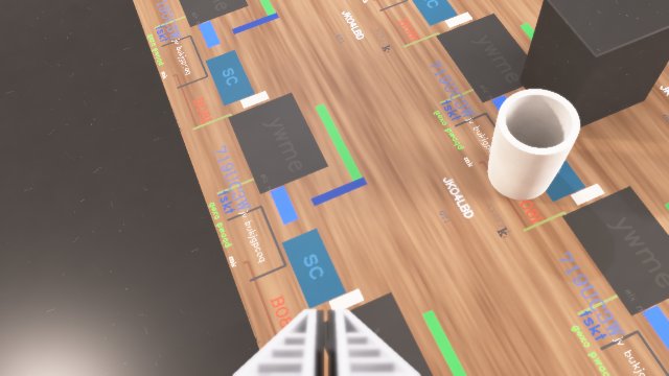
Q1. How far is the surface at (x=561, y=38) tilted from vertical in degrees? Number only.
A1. 0

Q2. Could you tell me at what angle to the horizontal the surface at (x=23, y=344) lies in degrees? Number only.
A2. 0

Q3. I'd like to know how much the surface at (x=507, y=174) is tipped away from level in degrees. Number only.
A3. 87

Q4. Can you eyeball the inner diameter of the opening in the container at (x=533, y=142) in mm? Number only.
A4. 37

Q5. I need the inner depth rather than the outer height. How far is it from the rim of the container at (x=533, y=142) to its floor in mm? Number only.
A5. 55

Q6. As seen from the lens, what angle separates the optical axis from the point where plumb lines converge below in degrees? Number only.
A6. 29

